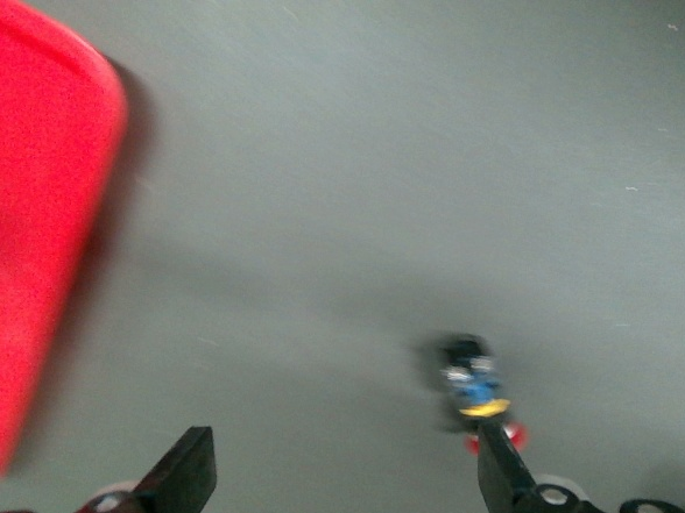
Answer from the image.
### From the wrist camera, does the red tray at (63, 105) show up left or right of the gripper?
left

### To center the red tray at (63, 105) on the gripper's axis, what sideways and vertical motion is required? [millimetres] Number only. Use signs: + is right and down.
(-185, -163)

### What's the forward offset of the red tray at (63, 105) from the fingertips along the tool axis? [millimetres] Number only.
129

